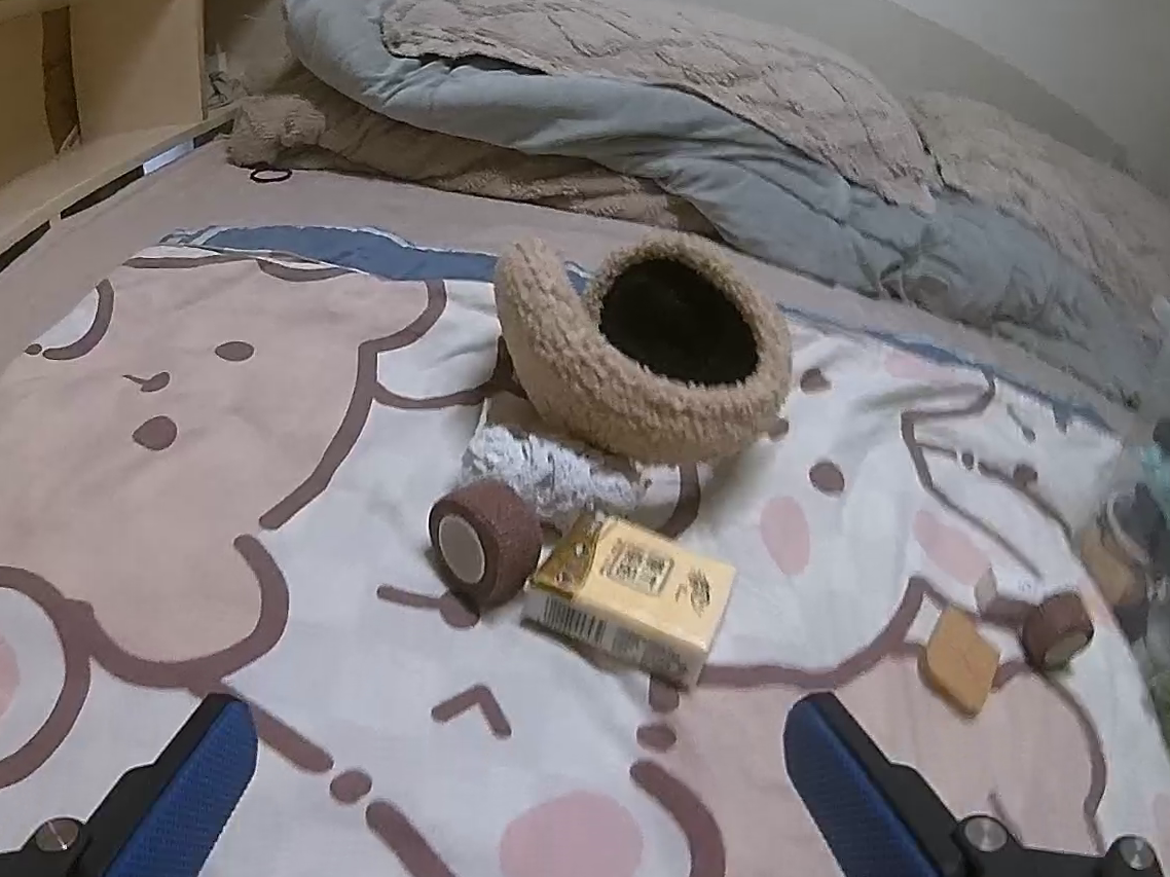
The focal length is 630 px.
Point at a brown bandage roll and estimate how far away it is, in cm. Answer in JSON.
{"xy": [484, 541], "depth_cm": 24.1}
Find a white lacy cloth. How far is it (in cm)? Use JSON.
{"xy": [537, 471], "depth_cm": 27.2}
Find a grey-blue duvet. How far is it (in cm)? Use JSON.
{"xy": [677, 112], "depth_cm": 54.2}
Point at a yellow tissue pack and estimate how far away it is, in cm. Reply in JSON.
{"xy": [635, 600], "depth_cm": 23.2}
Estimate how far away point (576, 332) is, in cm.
25.7
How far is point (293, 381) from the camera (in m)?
0.34
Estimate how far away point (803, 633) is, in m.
0.26
